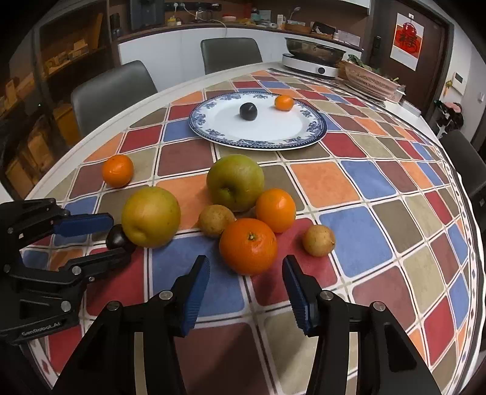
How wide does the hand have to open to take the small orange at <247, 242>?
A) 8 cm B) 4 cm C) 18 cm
B
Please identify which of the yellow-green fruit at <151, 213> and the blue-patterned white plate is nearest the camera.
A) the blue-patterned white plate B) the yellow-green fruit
B
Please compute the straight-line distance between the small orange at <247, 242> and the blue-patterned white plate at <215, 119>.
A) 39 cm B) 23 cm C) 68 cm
B
